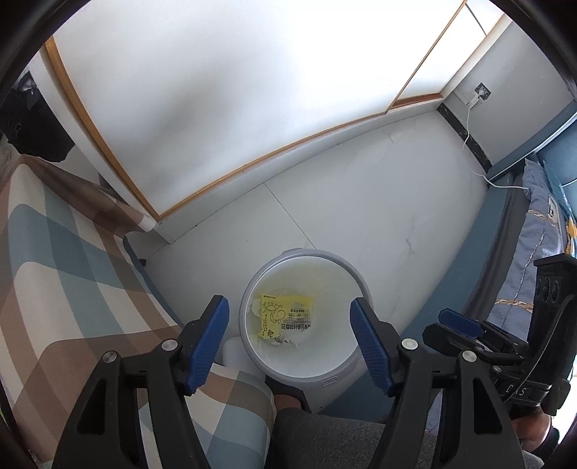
| the bin at (306,337) distance to camera | 475 millimetres |
| greater camera distance (the surface at (215,134), the yellow wrapper at (285,318)) | the yellow wrapper at (285,318) |
| z offset the surface at (428,152) from the surface at (386,254) | 173 millimetres |
| closer to viewer the surface at (245,212) vs the surface at (259,407) | the surface at (259,407) |
| the surface at (423,257) rearward offset from the surface at (119,281) | 420 millimetres |
| distance the yellow wrapper at (285,318) to the surface at (423,257) | 481 millimetres |
| Distance (the bin at (306,337), the surface at (245,212)) | 354 millimetres |
